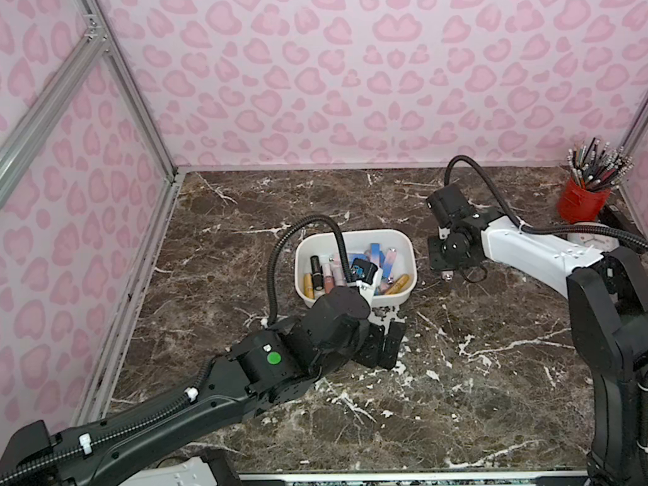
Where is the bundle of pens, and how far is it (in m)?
(595, 166), 1.047 m
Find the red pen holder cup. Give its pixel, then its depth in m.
(576, 204), 1.055 m
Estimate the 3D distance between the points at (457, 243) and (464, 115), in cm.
50.0
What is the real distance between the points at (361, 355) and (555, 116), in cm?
80.8
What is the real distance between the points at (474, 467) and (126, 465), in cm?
57.2
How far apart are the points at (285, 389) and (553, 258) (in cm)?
36.2
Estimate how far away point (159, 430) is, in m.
0.455
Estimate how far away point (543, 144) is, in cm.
123.5
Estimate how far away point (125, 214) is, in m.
1.089
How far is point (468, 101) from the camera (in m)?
1.135
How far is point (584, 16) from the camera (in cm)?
97.2
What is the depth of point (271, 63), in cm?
105.2
